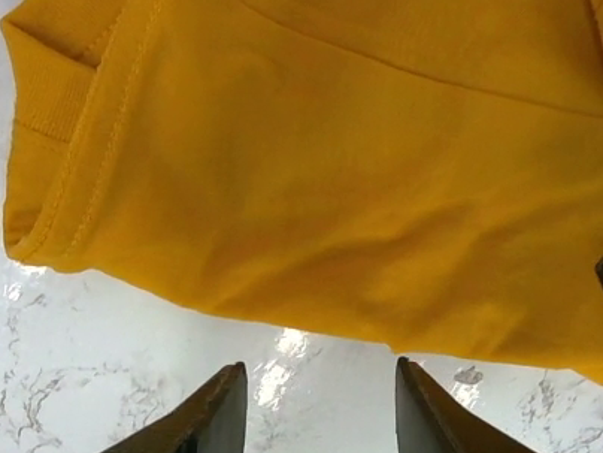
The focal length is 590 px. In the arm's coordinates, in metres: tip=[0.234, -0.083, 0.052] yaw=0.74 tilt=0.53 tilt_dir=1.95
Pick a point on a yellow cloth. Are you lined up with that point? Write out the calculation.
Yellow cloth: at (394, 144)
Where the gripper would land: (300, 331)
Gap right in the image: about 0.026 m
Gap up in the image: about 0.054 m
Image right, in the arm's axes = (cos(yaw), sin(yaw)) = (cos(0.74), sin(0.74)) = (0.738, 0.674)
Image up, in the arm's axes = (-sin(yaw), cos(yaw)) = (-0.674, 0.738)
Move = gap right * image right + gap up * image up = 0.026 * (0.738, 0.674) + 0.054 * (-0.674, 0.738) = (-0.017, 0.057) m
Goal = tip + move = (0.234, -0.083) + (-0.017, 0.057) = (0.217, -0.026) m
Length of the move = sqrt((-0.017)^2 + 0.057^2) = 0.059 m
Lined up (within 0.02 m)? 0.059 >= 0.02, so no
